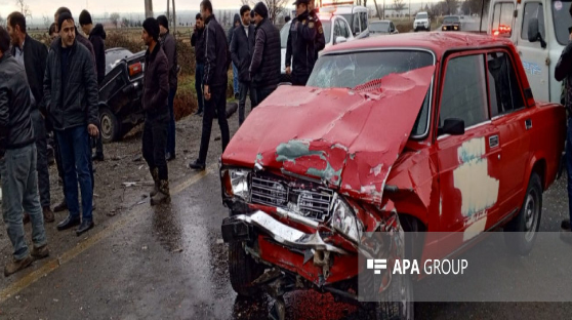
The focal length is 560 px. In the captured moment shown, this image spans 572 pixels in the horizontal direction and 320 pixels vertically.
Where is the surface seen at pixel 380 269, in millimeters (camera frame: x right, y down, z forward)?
(556, 640, 3304)

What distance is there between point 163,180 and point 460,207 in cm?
398

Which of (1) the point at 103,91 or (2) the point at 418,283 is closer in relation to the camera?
(2) the point at 418,283

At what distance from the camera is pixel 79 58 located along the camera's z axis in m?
5.77

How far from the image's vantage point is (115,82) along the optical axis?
10.1 meters

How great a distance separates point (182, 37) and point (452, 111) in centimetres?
3202

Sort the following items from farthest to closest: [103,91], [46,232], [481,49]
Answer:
[103,91], [46,232], [481,49]

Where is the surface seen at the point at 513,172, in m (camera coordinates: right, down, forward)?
(1.86, 0.10, 4.59)

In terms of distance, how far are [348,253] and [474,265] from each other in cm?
211

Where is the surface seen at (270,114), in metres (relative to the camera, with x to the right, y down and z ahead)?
(-0.12, -0.34, 4.15)

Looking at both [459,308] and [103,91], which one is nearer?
[459,308]

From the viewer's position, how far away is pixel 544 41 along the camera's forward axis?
815 cm

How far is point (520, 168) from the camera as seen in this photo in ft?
15.4

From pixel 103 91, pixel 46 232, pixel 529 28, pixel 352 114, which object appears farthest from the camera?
pixel 103 91

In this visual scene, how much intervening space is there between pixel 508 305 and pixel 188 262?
108 inches

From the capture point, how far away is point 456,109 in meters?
4.14

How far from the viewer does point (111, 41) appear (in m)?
22.6

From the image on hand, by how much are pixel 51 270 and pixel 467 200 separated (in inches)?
142

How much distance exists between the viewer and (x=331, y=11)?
56.8ft

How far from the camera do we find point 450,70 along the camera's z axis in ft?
13.7

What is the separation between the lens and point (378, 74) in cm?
434

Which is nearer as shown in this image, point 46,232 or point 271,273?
point 271,273

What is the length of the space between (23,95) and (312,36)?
198 inches
